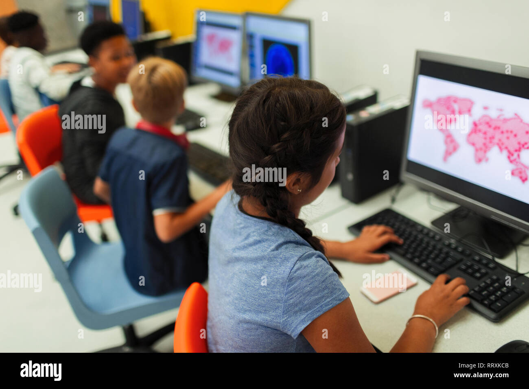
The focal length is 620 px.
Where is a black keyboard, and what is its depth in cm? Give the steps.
Position in the image: (208, 164)
Edges: (189, 148), (227, 179)
Span in pixels = sqrt((227 - 189)^2 + (179 - 148)^2) = 49 px
True span ≈ 17.7 cm
Distance from the camera = focal length * true span / span in pixels = 620 * 17.7 / 49 = 224.0 cm
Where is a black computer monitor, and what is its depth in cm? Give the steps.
Position in the image: (218, 49)
Edges: (215, 12), (225, 91)
Span in pixels = sqrt((225 - 215)^2 + (91 - 12)^2) = 80 px
True span ≈ 35.4 cm
Distance from the camera = focal length * true span / span in pixels = 620 * 35.4 / 80 = 274.4 cm
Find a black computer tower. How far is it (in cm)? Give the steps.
Position in the image: (373, 149)
Edges: (354, 202), (394, 97)
Span in pixels = sqrt((394 - 354)^2 + (202 - 97)^2) = 112 px
True span ≈ 34.7 cm
Distance from the camera = focal length * true span / span in pixels = 620 * 34.7 / 112 = 192.1 cm
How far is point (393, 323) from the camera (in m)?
1.54
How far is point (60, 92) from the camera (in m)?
2.90
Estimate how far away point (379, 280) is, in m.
1.64
